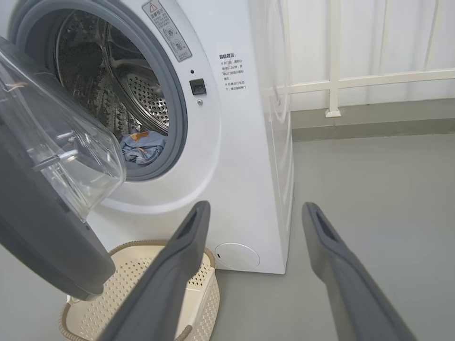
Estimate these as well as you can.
Prompt: Determine the length of the printed notice at pixel (231, 63). (in inches) Answer in JSON.
Response: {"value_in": 2}

Prompt: 2.4 inches wide hole, the printed notice at pixel (231, 63) pass or not
Answer in JSON.
Response: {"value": true}

Prompt: How far from the cream basket at pixel (85, 315) is the printed notice at pixel (231, 63), in inches? Answer in JSON.
Response: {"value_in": 22}

Prompt: I'm trying to tell which is farther from the camera, the printed notice at pixel (231, 63) or the cream basket at pixel (85, 315). Answer in JSON.
Response: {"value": "cream basket"}

